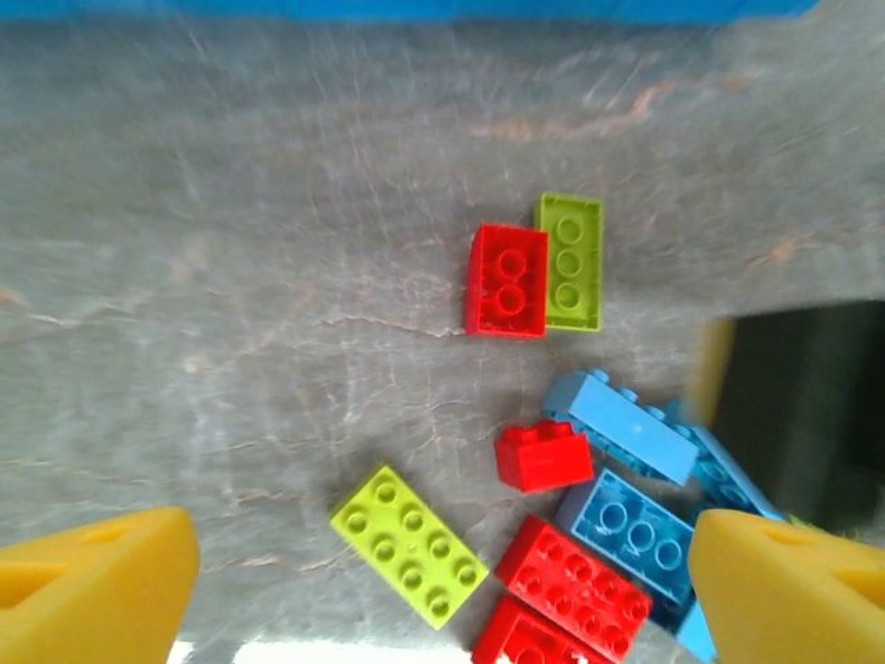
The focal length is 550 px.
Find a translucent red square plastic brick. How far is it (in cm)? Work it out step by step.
Location: (545, 567)
Opposite edges: (511, 545), (637, 631)
Size in the image = sqrt((637 - 511)**2 + (631 - 545)**2) = 153 px
Physical size ~ 6.6 cm
Distance from the camera = focal length * physical size / size in the image = 550 * 6.6 / 153 = 23.7 cm
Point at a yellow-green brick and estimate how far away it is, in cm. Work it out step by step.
Location: (385, 522)
Opposite edges: (357, 493), (462, 601)
Size in the image = sqrt((462 - 357)**2 + (601 - 493)**2) = 151 px
Physical size ~ 6.3 cm
Distance from the camera = focal length * physical size / size in the image = 550 * 6.3 / 151 = 22.9 cm
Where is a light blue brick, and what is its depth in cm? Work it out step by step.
Location: (625, 428)
Opposite edges: (554, 382), (693, 465)
Size in the image = sqrt((693 - 554)**2 + (465 - 382)**2) = 162 px
Physical size ~ 7.0 cm
Distance from the camera = focal length * physical size / size in the image = 550 * 7.0 / 162 = 23.8 cm
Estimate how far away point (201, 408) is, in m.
0.23
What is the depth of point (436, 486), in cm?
24.4
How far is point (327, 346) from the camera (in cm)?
24.0
